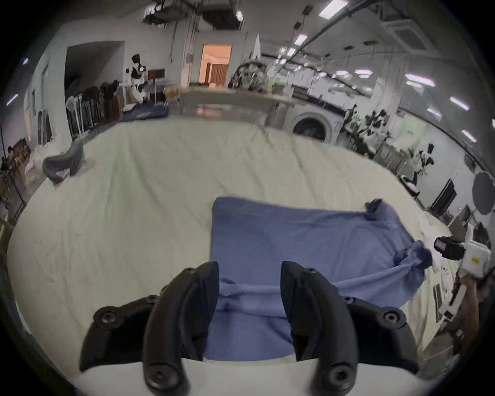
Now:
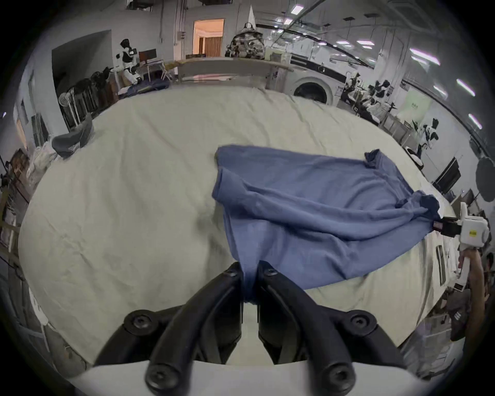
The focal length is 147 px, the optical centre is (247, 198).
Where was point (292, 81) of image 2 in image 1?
[292, 117]
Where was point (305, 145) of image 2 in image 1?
[304, 202]
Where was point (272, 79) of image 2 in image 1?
[273, 111]
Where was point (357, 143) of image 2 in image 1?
[357, 192]
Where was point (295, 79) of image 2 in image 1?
[296, 115]
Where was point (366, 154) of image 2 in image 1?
[366, 204]
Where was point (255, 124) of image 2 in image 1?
[252, 175]
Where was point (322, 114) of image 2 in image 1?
[323, 159]
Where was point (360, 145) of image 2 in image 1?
[361, 194]
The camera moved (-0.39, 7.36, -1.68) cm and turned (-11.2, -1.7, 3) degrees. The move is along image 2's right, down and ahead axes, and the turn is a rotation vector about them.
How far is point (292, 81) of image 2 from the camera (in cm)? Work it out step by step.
In image 1: (292, 117)
Lens distortion: too large to triangulate
Depth ≈ 101.1 cm
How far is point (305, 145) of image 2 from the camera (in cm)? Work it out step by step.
In image 1: (304, 202)
Lens distortion: too large to triangulate
Depth ≈ 34.8 cm
